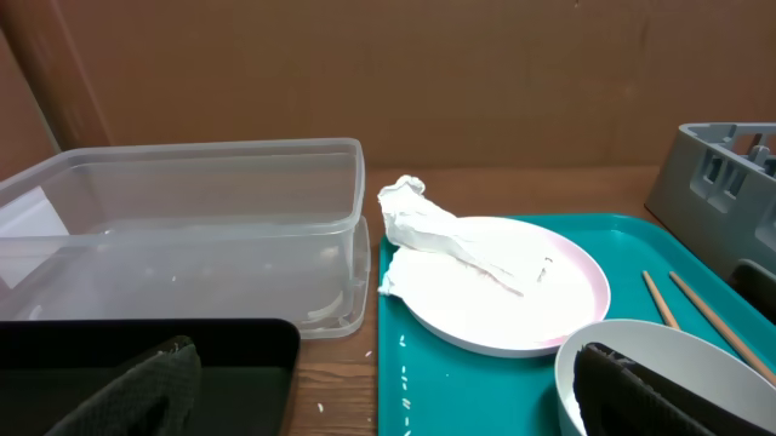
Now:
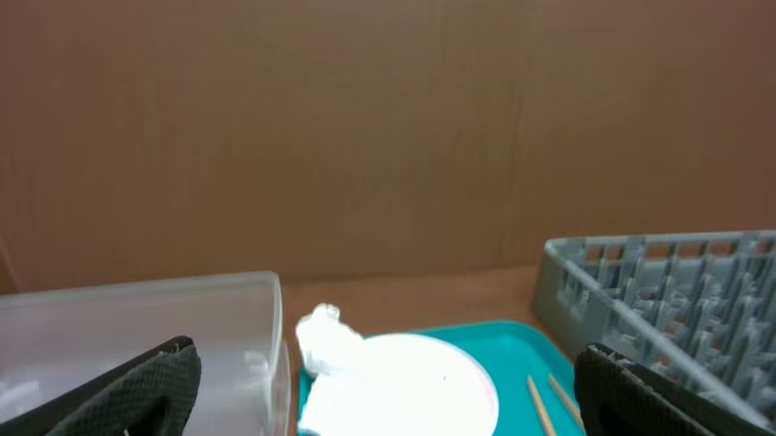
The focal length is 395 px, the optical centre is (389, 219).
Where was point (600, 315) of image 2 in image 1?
[760, 203]
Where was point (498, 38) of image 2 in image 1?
out of view
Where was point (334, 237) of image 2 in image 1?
[418, 119]
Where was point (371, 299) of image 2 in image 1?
[457, 186]
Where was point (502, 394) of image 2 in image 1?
[614, 284]
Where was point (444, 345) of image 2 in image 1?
[542, 231]
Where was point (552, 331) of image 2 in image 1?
[674, 230]
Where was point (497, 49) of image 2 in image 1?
out of view
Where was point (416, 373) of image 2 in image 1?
[509, 256]
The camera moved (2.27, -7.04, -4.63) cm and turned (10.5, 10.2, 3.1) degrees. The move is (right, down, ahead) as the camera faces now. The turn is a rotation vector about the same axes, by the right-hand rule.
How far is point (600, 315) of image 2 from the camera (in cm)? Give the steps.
Match in image 1: (760, 203)
Lens distortion: small
Without the rotation = (760, 203) rotated by (-10.5, -10.2, -3.1) degrees = (648, 257)
Disparity in y = 257 − 315 = -58 px
Pixels from centre = 257 − 219 = 38 px
Depth = (focal length × move down − pixels from centre × move ahead) ÷ disparity = (395 × (-7.04) − 38 × (-4.63)) ÷ (-58) = (-2780.8 − (-175.94)) ÷ (-58) = -2604.86 ÷ (-58) = 44.9 cm
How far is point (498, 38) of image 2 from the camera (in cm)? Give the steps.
Match in image 1: out of view, so can't triangulate
Estimated depth ≈ 57.5 cm
